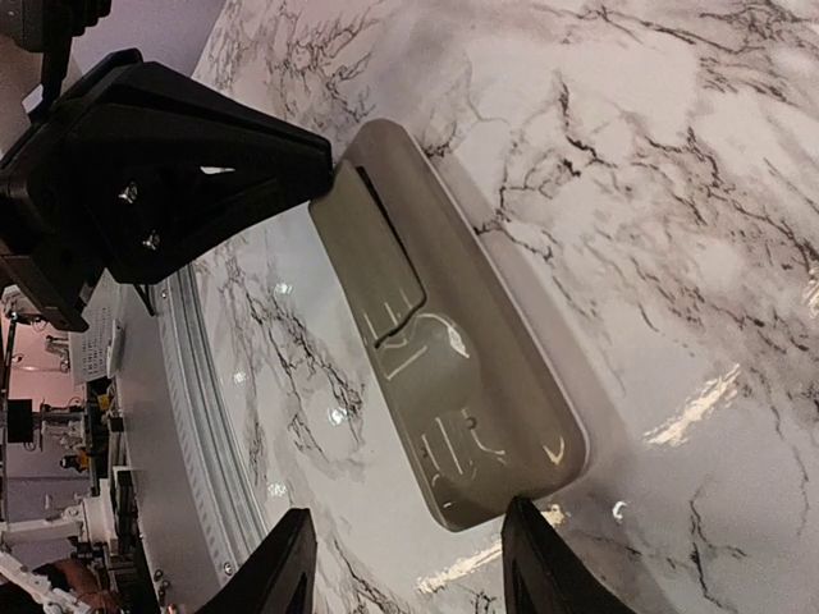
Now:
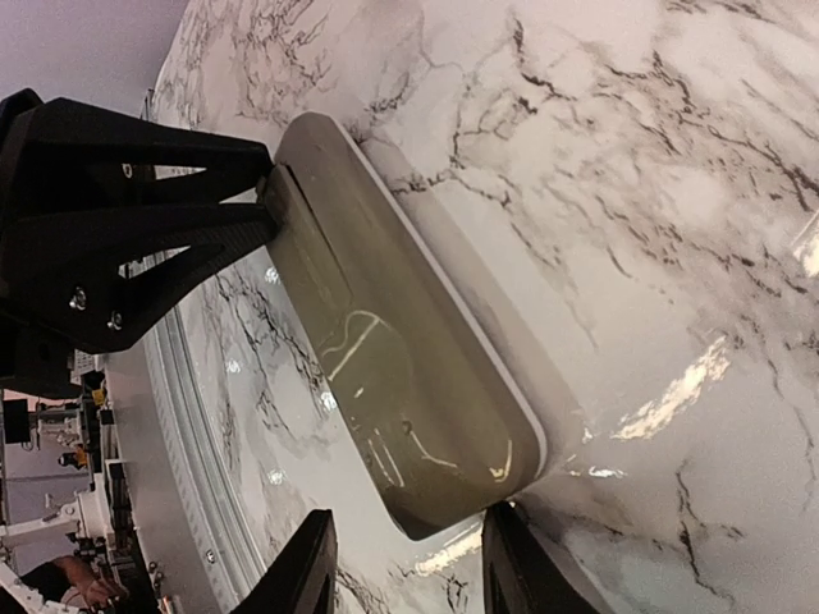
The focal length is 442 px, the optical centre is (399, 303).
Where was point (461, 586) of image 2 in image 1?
[489, 601]
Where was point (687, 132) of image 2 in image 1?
[714, 205]
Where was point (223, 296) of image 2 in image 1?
[255, 318]
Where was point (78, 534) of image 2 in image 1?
[81, 537]
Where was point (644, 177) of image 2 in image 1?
[674, 243]
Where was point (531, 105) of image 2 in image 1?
[575, 168]
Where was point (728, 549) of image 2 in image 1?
[733, 566]
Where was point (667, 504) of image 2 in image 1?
[681, 528]
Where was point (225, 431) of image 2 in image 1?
[252, 449]
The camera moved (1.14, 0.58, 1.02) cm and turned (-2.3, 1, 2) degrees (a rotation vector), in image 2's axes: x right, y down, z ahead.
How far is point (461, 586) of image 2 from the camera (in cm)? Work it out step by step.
Match in image 1: (489, 601)
Lens distortion: too large to triangulate
Depth ≈ 10.6 cm
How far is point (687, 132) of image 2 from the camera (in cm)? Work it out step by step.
Match in image 1: (714, 205)
Lens distortion: too large to triangulate
Depth ≈ 6.8 cm
